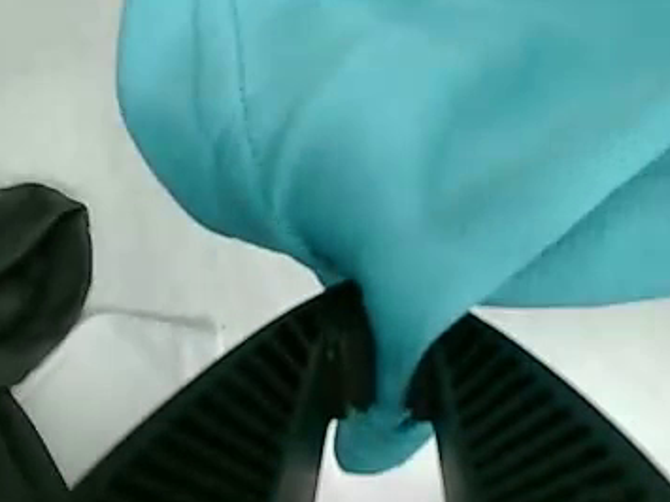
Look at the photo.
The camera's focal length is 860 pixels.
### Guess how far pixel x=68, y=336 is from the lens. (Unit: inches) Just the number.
10.9

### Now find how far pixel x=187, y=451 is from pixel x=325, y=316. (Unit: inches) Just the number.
1.3

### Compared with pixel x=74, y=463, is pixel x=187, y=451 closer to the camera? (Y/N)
Y

